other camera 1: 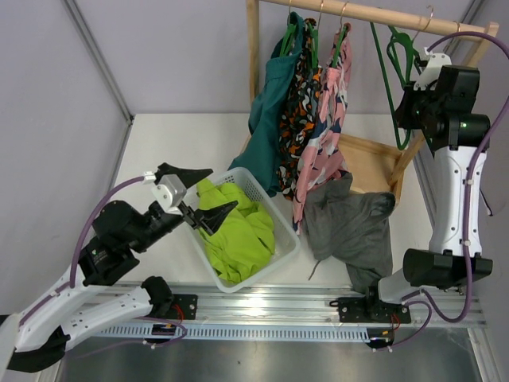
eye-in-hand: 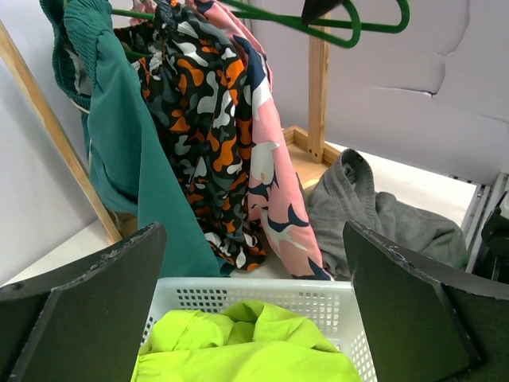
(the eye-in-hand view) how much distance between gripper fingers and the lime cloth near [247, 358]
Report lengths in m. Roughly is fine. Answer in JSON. {"value_m": 0.24}
